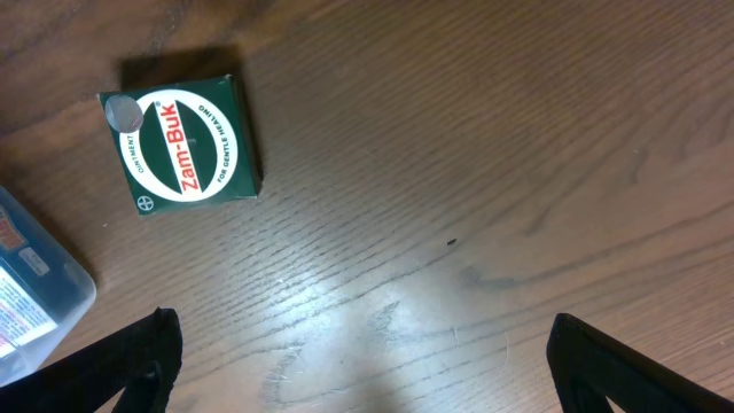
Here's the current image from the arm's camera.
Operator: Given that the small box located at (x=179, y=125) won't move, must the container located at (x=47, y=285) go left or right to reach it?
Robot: Right.
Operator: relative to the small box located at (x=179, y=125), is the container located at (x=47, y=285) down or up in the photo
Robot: Down.
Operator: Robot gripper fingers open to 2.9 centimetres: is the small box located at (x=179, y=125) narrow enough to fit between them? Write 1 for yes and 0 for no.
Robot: 0
